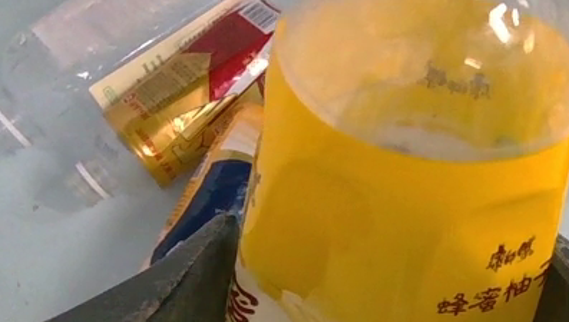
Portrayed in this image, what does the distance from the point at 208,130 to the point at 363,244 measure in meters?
0.33

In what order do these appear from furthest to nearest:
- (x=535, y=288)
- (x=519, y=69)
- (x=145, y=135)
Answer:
(x=145, y=135) → (x=535, y=288) → (x=519, y=69)

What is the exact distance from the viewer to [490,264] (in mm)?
97

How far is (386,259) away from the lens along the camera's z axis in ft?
0.32

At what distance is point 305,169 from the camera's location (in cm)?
9.8

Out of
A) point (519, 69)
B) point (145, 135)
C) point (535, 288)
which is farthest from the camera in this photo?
point (145, 135)

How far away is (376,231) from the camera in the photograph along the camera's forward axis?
0.10 meters

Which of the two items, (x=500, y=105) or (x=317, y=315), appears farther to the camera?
(x=317, y=315)

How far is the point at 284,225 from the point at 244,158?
281mm

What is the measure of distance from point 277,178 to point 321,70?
2.0 centimetres

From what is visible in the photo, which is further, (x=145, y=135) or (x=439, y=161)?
(x=145, y=135)

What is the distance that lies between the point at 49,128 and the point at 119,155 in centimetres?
7.3

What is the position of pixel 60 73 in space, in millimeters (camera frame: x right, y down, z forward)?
(-145, -58, 438)

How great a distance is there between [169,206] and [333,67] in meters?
0.36

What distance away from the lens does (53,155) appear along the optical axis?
1.608ft

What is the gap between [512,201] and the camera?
0.302 feet

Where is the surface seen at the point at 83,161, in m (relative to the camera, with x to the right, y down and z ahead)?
(-0.128, 0.000, 0.430)

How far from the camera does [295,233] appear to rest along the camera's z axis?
10.4cm

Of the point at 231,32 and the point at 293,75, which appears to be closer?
the point at 293,75

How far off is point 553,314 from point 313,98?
0.185 feet

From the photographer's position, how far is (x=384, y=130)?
0.293 ft

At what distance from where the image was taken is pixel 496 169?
0.292ft

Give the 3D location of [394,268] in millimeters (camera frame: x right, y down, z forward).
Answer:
(18, 17, 98)
